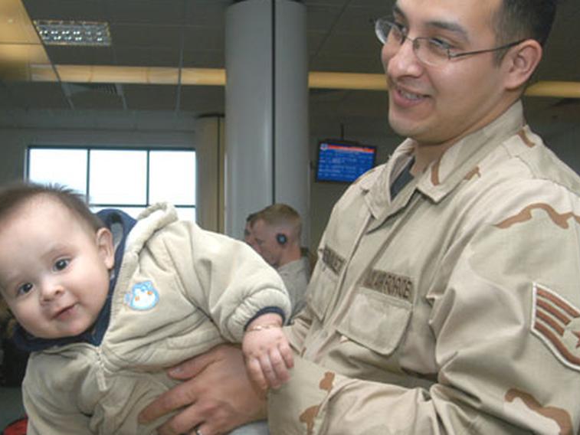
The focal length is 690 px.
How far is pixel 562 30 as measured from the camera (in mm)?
6686

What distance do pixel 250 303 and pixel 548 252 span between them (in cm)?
54

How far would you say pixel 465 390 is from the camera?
37.8 inches

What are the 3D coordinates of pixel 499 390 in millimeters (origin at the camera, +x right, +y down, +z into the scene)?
(284, 235, 942)

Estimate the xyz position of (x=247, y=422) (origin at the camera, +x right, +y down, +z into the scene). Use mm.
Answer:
(-81, 393, 1332)

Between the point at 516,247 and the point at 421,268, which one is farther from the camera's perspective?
the point at 421,268

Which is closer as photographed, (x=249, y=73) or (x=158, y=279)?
(x=158, y=279)

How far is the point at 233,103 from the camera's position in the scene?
609cm

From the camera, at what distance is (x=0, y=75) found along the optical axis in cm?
856

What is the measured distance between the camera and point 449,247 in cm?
112

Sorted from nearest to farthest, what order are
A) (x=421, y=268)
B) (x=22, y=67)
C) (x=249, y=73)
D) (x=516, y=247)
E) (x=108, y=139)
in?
(x=516, y=247)
(x=421, y=268)
(x=249, y=73)
(x=22, y=67)
(x=108, y=139)

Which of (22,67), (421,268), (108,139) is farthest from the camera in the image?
(108,139)

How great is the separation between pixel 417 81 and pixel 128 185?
41.8 feet

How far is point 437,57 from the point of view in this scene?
1.27 meters

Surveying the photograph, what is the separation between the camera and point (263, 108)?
5999mm

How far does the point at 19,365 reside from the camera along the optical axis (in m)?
7.63

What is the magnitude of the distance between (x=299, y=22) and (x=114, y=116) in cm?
672

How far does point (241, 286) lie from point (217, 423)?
263 mm

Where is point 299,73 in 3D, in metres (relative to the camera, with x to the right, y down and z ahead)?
(0.08, -1.27, 6.11)

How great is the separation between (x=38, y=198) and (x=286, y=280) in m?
2.82

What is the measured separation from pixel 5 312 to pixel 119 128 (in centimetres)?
591

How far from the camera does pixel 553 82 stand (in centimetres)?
876

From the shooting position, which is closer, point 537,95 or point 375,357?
point 375,357
